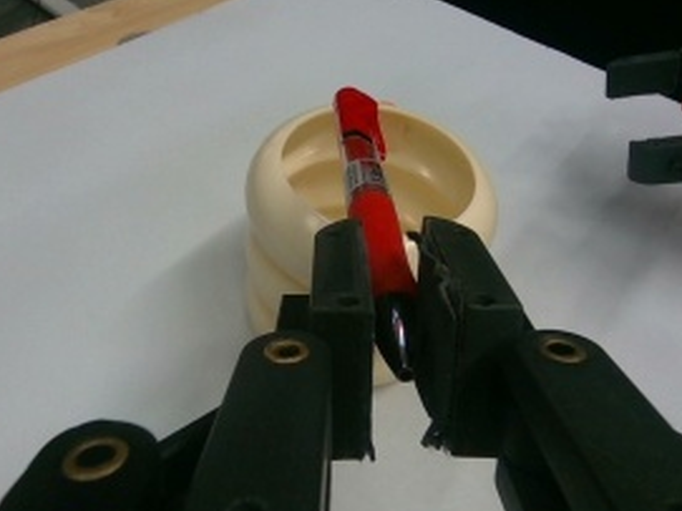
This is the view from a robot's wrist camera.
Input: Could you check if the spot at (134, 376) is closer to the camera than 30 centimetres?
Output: Yep
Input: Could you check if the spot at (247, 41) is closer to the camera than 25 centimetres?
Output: Nope
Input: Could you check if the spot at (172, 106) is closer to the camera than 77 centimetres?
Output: Yep
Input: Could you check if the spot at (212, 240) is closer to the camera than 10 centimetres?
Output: Nope
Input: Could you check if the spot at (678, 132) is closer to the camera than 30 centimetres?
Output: Nope
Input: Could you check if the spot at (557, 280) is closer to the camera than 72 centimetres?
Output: Yep
